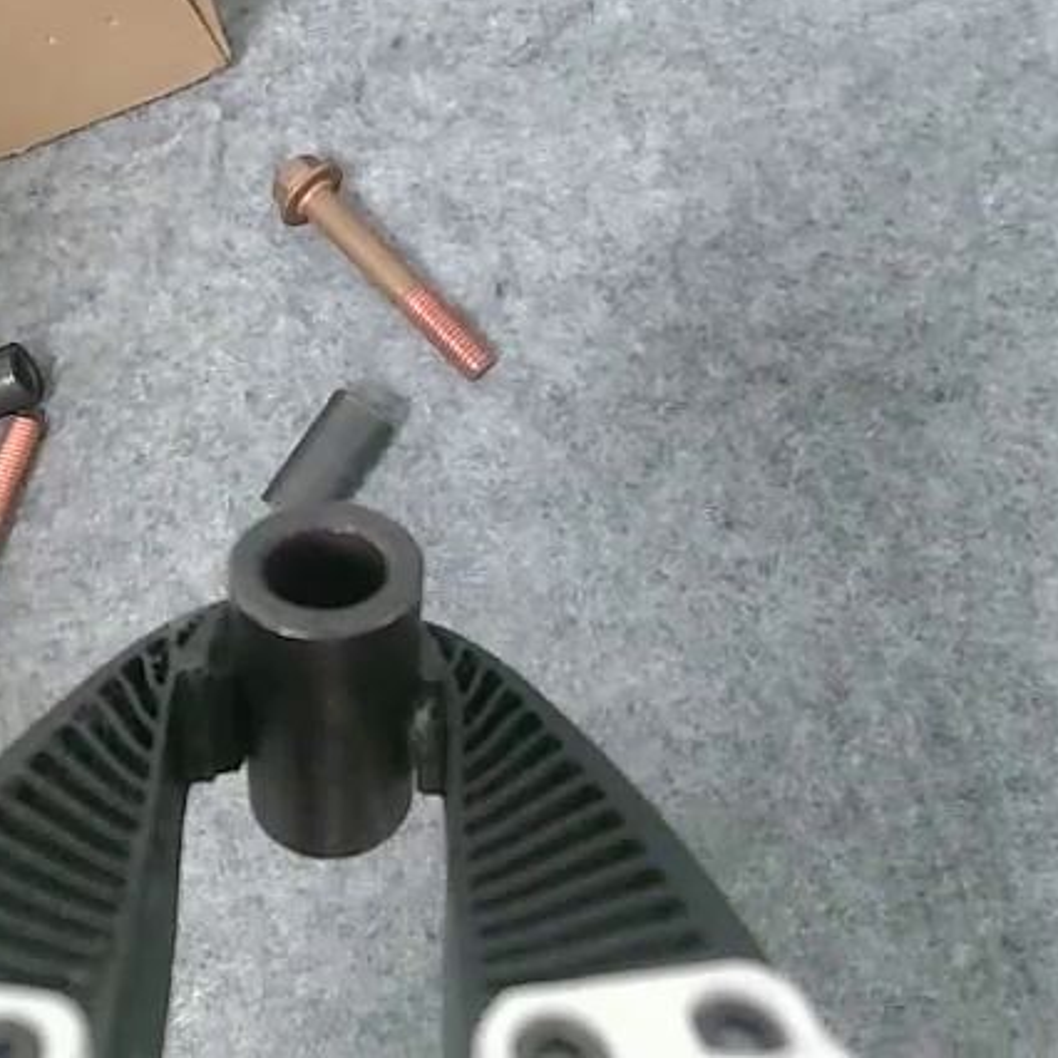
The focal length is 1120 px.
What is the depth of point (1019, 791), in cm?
24.4
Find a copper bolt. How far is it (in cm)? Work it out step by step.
Location: (304, 182)
Edge pixels: (282, 164), (487, 370)
Size in pixels = √((487 - 282)² + (370 - 164)²) = 291 px
Actual size ≈ 7.7 cm
Depth = focal length × actual size / size in pixels = 1120 × 7.7 / 291 = 29.6 cm
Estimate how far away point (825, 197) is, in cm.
28.0
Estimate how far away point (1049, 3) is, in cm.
28.0
